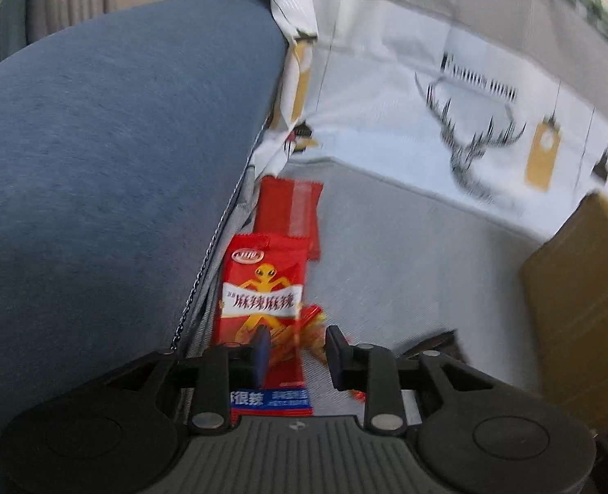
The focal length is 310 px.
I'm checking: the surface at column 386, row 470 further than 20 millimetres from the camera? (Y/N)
Y.
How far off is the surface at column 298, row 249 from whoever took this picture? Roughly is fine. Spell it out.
Two hundred twenty-eight millimetres.
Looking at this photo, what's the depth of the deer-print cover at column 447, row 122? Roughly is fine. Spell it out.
Three hundred eighty-one millimetres.
